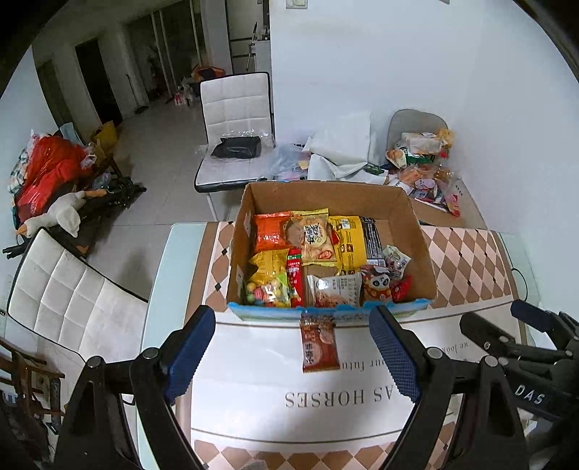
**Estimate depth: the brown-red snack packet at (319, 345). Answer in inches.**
Approximately 14 in.

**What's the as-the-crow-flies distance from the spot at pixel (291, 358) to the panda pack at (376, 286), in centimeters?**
Approximately 19 cm.

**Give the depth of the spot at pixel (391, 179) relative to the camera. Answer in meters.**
Approximately 0.93 m.

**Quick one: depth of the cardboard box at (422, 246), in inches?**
Approximately 14 in.

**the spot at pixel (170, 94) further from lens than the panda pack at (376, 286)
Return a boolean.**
True

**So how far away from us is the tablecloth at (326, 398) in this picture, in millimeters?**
Approximately 311 mm.

